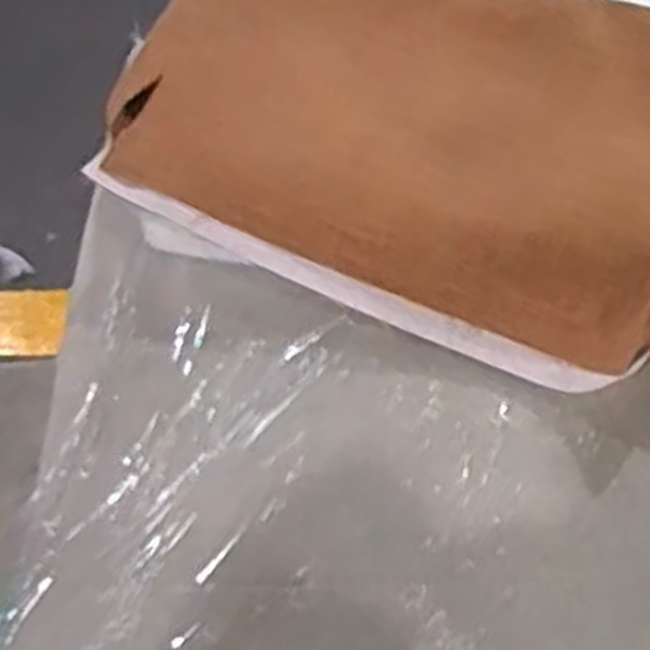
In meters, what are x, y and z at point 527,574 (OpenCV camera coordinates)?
(0.112, 0.137, 0.583)

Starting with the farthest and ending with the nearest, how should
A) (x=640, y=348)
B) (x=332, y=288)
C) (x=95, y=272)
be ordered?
(x=95, y=272), (x=332, y=288), (x=640, y=348)

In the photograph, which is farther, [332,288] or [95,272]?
[95,272]

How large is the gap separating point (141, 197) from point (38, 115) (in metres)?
1.448

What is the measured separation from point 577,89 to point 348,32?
155mm

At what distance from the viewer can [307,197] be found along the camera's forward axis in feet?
2.119

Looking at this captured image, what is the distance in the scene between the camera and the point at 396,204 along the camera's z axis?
25.13 inches

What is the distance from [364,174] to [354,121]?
39mm

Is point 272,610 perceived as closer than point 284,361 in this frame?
Yes

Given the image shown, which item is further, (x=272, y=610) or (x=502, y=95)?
(x=502, y=95)

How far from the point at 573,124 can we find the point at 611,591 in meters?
0.278

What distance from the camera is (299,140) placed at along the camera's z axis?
65.7 cm

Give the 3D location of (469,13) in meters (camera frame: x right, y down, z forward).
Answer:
(0.095, -0.206, 0.677)

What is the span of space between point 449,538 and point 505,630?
0.191 ft

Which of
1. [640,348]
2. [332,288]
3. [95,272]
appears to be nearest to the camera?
[640,348]

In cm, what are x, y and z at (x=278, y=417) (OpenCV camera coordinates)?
(-2.8, 5.6, 64.7)

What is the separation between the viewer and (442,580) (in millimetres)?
589

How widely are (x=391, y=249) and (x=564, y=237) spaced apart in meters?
0.104

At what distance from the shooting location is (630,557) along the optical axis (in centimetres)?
57.9

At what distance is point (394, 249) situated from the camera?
2.090 ft

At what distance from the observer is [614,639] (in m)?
0.562

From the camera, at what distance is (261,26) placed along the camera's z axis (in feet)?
2.271

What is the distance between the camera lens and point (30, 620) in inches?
24.10
